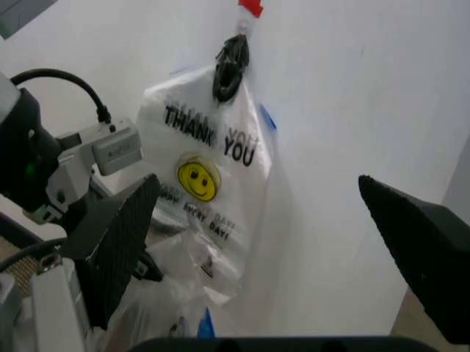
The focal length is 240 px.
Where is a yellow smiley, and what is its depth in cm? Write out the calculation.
Location: (198, 176)
Edges: (185, 163), (215, 193)
Apparent span = sqrt((215 - 185)^2 + (193 - 163)^2) = 42 px
True span ≈ 9.5 cm
Distance from the camera = focal length * true span / apparent span = 240 * 9.5 / 42 = 54.3 cm
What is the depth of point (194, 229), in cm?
56.5
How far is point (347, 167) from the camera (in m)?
0.533
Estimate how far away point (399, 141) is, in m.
0.511
